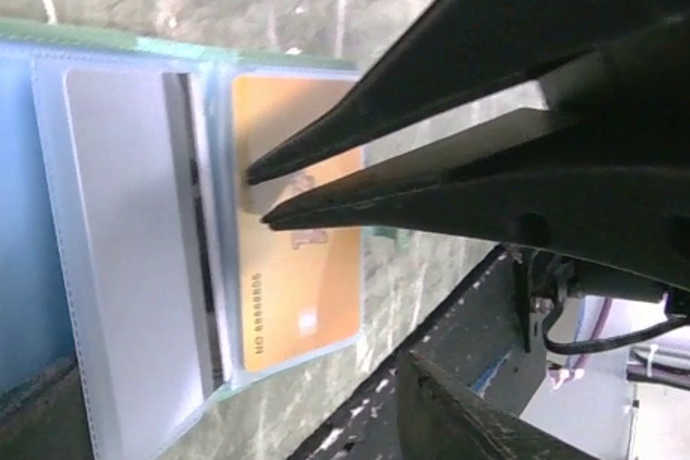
In the direction the gripper is pointing, how far off is the orange credit card located at (301, 265)? No need to be exact. Reply in plain English. Answer: Around 2 inches forward.
I need to center on the orange credit card located at (301, 265). Shift left or right? Reply in plain English. Answer: Right!
